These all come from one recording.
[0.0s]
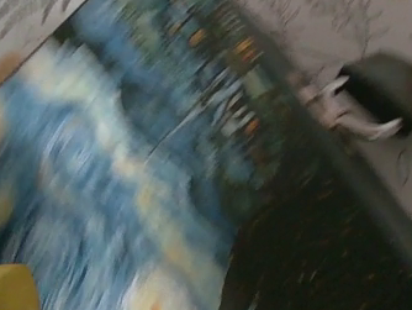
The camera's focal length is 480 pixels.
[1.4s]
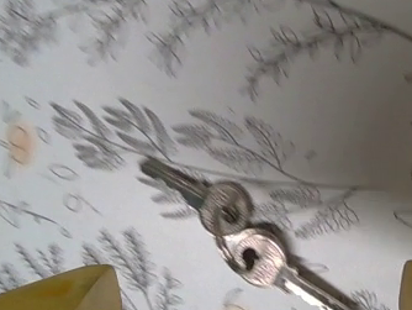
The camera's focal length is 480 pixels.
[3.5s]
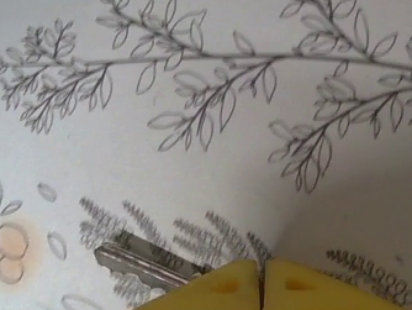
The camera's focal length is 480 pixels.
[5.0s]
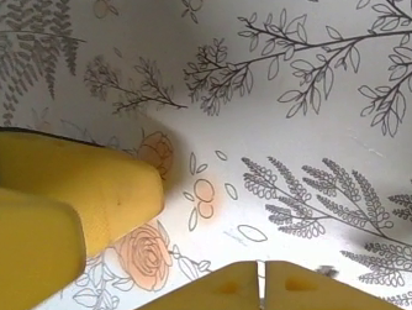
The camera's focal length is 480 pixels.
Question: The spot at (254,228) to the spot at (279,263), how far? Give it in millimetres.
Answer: about 66 mm

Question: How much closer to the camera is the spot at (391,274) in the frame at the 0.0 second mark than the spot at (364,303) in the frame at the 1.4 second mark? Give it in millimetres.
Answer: 37 mm

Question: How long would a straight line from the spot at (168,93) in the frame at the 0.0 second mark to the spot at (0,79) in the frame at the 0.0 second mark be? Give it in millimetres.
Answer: about 234 mm

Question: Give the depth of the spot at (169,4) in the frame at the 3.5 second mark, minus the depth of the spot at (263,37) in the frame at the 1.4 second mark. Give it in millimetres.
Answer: -33 mm

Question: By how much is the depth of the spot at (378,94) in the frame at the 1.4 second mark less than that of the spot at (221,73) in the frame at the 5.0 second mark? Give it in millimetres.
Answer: 35 mm

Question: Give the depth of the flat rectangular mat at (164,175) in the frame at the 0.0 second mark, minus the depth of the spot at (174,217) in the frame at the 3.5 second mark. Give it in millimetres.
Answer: 29 mm

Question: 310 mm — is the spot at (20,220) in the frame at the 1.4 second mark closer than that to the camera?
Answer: yes

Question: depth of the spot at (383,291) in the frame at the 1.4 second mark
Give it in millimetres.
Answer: about 132 mm

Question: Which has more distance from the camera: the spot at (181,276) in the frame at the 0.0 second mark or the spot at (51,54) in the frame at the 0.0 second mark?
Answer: the spot at (51,54) in the frame at the 0.0 second mark

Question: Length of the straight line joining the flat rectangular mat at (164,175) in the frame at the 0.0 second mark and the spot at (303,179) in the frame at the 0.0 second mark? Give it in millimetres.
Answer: about 40 mm

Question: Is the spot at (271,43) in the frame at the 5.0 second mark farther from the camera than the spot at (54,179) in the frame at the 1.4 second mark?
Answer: no

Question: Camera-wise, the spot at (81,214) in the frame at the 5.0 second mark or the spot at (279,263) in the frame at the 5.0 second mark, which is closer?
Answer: the spot at (279,263) in the frame at the 5.0 second mark

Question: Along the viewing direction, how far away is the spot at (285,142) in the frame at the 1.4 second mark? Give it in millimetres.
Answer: about 137 mm

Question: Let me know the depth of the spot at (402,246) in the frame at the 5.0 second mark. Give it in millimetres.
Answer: about 124 mm

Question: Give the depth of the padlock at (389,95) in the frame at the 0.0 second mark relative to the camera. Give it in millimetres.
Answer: about 157 mm

